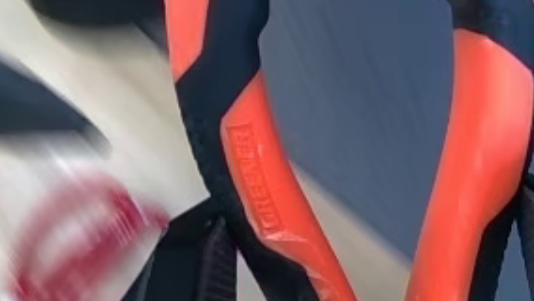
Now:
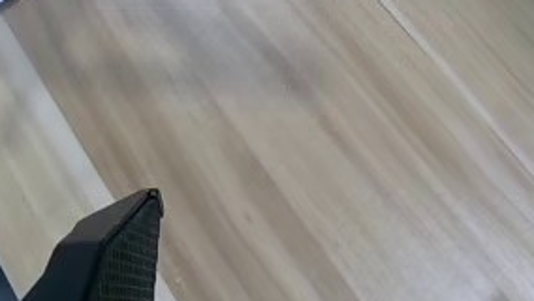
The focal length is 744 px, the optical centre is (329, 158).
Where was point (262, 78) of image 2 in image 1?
out of view
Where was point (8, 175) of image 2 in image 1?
out of view
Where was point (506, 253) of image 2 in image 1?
out of view
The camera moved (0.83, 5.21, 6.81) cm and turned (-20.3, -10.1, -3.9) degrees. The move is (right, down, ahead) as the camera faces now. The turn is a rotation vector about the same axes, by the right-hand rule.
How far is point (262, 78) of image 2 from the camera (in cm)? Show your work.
Same point in image 1: out of view, so can't triangulate
Depth ≈ 30.9 cm
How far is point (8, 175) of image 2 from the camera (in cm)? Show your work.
Same point in image 1: out of view, so can't triangulate
Depth ≈ 31.8 cm
